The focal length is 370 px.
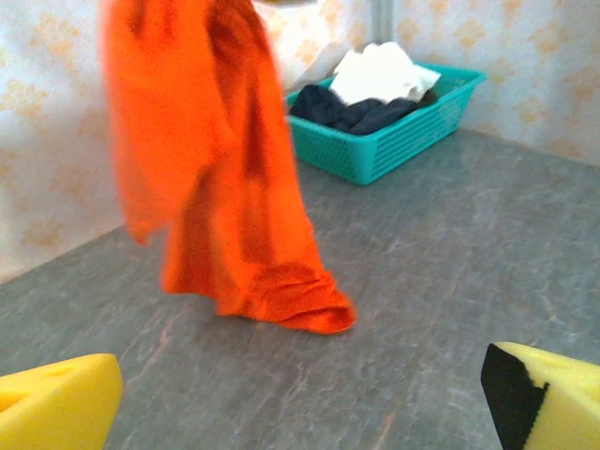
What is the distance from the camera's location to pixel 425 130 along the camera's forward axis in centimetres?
61.8

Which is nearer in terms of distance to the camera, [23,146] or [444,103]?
[23,146]

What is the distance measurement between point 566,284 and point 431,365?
19.0 cm

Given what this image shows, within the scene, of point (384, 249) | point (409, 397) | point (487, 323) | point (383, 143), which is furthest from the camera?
point (383, 143)

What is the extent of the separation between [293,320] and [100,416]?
33.4cm

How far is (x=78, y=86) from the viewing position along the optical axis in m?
0.524

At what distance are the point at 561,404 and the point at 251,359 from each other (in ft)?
1.146

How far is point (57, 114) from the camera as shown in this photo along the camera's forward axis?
52.2 cm

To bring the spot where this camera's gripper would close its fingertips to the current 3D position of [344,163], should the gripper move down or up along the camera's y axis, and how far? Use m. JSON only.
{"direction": "up", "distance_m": 0.135}

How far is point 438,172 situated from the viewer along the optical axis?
62.1 centimetres

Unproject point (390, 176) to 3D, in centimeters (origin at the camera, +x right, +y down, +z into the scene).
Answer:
(16.2, -8.4, 62.8)

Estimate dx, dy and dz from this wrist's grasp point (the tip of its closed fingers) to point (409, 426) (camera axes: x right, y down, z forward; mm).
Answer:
(96, 137, 219)

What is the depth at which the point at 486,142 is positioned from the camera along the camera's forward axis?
677 mm

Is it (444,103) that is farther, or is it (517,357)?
(444,103)

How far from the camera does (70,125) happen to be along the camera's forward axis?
1.763 ft

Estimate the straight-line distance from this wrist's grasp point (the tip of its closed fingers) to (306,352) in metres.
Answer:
0.305

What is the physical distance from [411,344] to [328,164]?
353mm

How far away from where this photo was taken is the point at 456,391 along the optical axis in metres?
0.331

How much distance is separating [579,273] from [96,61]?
2.247ft

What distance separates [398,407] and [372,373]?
0.038m

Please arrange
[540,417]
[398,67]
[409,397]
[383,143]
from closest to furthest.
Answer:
[540,417] < [409,397] < [383,143] < [398,67]

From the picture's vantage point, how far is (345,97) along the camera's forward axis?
0.681 m

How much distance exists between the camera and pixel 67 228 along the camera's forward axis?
0.589 meters

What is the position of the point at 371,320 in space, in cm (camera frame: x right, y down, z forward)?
(8.4, 10.3, 40.4)

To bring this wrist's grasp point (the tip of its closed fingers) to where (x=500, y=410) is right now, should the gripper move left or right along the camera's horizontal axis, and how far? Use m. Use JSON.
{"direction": "right", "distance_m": 0.048}

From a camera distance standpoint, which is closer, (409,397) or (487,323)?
(409,397)

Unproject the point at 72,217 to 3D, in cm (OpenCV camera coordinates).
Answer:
(-35.7, -1.4, 58.7)
